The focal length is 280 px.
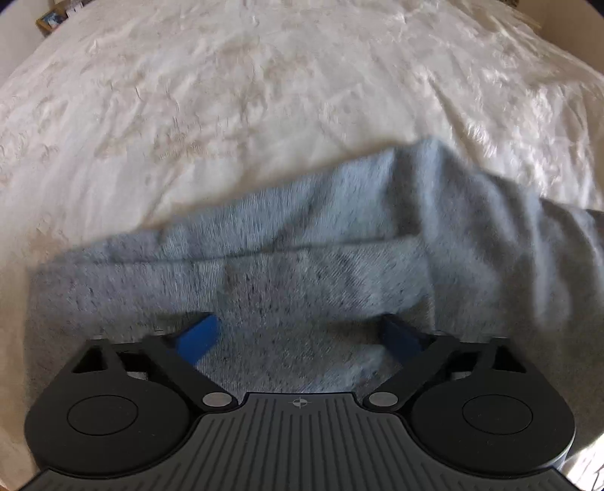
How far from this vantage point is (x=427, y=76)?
0.235 meters

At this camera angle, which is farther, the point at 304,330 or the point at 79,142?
the point at 79,142

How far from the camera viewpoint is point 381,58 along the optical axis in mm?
244

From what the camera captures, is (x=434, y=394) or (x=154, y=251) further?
(x=154, y=251)

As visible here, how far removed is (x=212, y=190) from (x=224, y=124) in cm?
6.4

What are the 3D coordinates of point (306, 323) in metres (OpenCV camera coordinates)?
(0.001, 0.036, 0.145)

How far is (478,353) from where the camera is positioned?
0.253 ft

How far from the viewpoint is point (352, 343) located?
0.142m

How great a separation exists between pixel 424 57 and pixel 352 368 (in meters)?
0.333

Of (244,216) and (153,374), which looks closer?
(153,374)

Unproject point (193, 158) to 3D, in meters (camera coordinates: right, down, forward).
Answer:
(-0.079, -0.069, 0.186)

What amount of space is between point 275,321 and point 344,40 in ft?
1.033

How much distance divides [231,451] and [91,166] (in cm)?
25.0

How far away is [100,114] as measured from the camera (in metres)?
0.214

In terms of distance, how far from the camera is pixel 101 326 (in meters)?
0.140

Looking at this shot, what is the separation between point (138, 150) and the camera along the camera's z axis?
0.191m

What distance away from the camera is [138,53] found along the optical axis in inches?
10.39

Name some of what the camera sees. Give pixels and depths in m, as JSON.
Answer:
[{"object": "bed", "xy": [264, 94], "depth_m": 0.213}]
